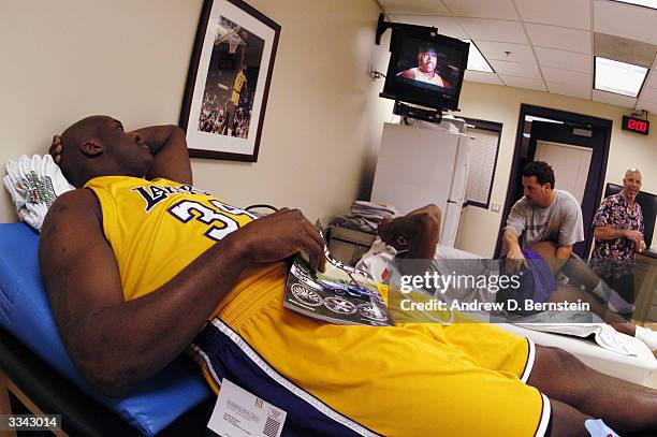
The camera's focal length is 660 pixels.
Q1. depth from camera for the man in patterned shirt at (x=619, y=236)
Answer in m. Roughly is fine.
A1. It's 4.82m away.

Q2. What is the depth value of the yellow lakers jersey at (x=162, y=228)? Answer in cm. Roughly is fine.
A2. It's about 169cm away.

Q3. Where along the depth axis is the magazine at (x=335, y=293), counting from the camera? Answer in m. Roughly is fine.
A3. 1.69m from the camera.

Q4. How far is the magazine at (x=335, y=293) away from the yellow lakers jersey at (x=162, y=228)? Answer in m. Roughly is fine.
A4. My estimate is 0.48m.

